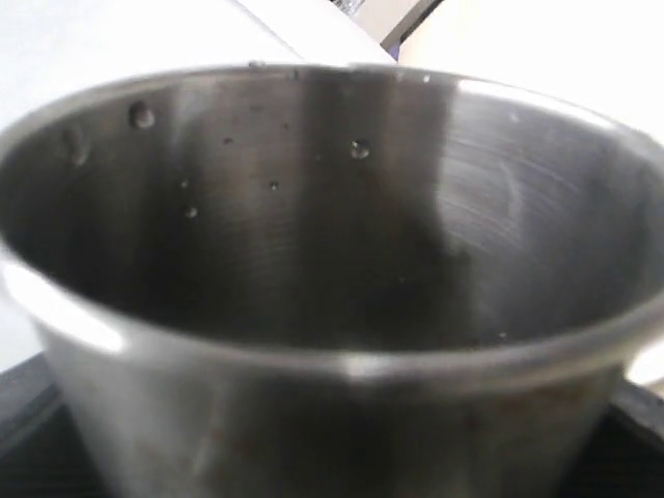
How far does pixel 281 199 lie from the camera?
13.6 cm

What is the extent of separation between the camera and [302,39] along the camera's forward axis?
746 mm

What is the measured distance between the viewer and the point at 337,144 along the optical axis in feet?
0.444

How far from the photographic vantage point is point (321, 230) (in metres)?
0.141

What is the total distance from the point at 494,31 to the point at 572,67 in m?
0.198

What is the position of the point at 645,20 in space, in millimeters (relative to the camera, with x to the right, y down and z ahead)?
(249, -162, 406)

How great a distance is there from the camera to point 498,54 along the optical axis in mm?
588

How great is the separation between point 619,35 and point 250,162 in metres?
0.416

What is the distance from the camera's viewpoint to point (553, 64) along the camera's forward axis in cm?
48.3

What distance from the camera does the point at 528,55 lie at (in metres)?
0.531

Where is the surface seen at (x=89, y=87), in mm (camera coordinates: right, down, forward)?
(-231, -133, 496)

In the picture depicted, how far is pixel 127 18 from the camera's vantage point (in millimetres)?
570

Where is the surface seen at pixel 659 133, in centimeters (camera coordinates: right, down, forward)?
(21.5, -6.0, 33.6)

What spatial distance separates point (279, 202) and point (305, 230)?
0.011 meters

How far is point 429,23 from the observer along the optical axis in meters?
0.856

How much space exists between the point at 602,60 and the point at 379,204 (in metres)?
0.380

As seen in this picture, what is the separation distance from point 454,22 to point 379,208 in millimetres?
706

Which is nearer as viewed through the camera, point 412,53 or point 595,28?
point 595,28

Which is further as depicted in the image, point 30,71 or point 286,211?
point 30,71

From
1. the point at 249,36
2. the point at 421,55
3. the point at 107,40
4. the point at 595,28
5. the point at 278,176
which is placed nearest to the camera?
the point at 278,176

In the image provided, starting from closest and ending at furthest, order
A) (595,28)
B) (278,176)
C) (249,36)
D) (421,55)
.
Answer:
(278,176) < (595,28) < (249,36) < (421,55)

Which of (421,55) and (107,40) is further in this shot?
(421,55)

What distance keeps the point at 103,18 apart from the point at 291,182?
20.34 inches
